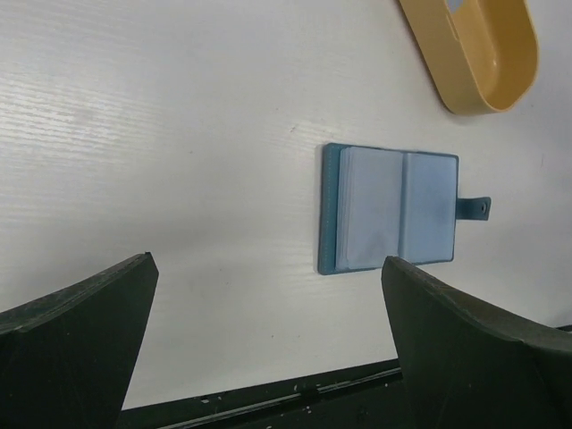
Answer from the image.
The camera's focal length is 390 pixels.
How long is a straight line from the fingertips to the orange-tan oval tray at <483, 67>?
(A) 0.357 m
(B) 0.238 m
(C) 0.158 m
(A) 0.357 m
